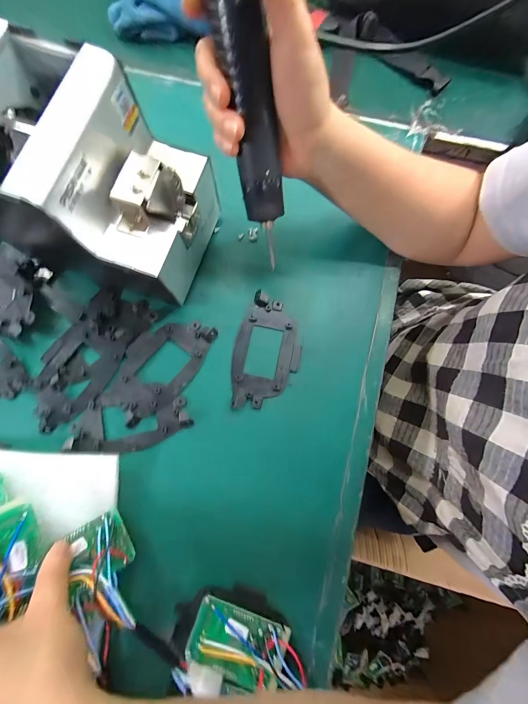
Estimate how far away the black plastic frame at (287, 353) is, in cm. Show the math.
Edges: (266, 294), (253, 408)
Physical span ~ 12.3 cm
Apparent span = sqrt((266 - 253)**2 + (408 - 294)**2) = 115 px
Focal length ~ 280 px
Distance from the camera = focal length * physical span / apparent span = 280 * 12.3 / 115 = 29.9 cm
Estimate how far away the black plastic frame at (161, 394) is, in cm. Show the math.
Edges: (200, 324), (126, 427)
Physical span ~ 13.2 cm
Apparent span = sqrt((200 - 126)**2 + (427 - 324)**2) = 127 px
Distance from the camera = focal length * physical span / apparent span = 280 * 13.2 / 127 = 29.1 cm
